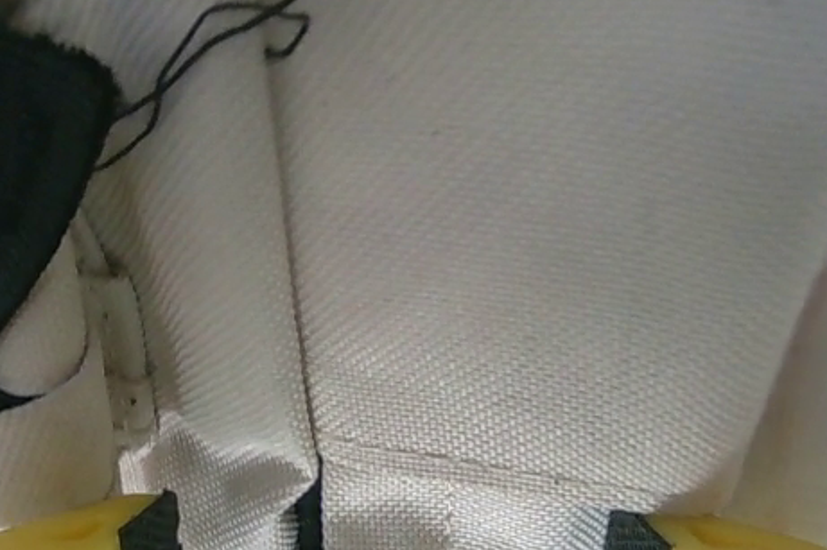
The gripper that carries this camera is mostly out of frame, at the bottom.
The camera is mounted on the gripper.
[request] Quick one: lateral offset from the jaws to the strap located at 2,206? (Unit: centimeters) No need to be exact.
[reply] 4 cm left.
